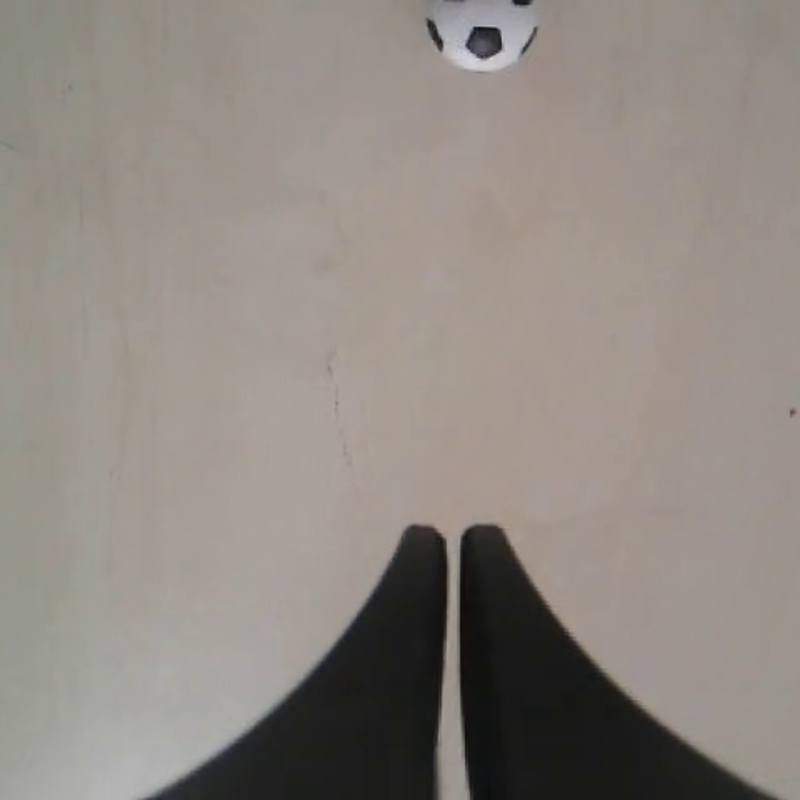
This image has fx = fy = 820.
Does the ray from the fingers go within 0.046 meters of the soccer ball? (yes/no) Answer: no
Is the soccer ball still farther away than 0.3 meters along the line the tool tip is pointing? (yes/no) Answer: no
